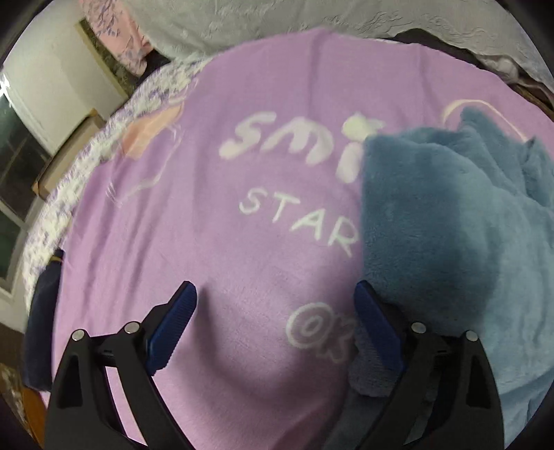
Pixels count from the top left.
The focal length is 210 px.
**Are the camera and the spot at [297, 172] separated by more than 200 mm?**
no

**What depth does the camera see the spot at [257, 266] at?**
119 mm.

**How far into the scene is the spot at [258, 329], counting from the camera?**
The camera is 101 mm from the spot at [258, 329].

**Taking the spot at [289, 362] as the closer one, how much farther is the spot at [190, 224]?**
Depth difference is 63 mm.

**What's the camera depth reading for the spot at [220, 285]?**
About 120 mm from the camera.

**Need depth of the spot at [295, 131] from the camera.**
Around 170 mm.

